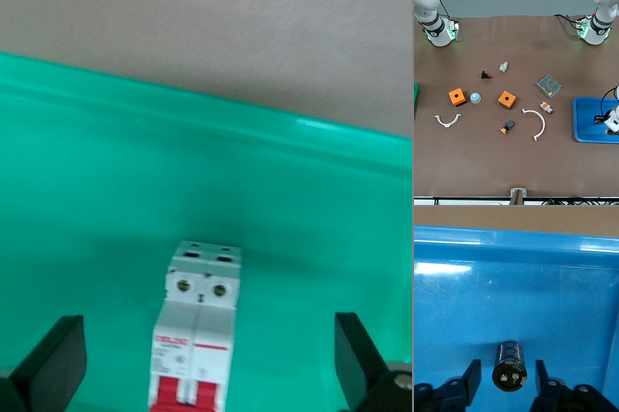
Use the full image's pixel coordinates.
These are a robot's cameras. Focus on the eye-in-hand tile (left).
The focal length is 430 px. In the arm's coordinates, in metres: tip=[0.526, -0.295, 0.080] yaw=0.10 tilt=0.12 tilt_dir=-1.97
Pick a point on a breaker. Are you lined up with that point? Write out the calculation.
Breaker: pixel (196, 342)
Spot straight below the gripper: (220, 267)
Error right in the picture ~ -0.007 m
Error up in the picture ~ -0.021 m
Picture right, in the arm's axes = (cos(yaw), sin(yaw)) = (cos(0.10), sin(0.10)) = (0.995, 0.100)
Picture up, in the arm's axes = (-sin(yaw), cos(yaw)) = (-0.100, 0.995)
Move = error right * picture right + error up * picture up = -0.007 * (0.995, 0.100) + (-0.021) * (-0.100, 0.995) = (-0.005, -0.022) m
Goal = tip + move = (0.526, -0.295) + (-0.005, -0.022) = (0.521, -0.317) m
Length of the move = sqrt((-0.005)**2 + (-0.022)**2) = 0.023 m
Lined up (within 0.02 m)? 0.023 >= 0.02, so no
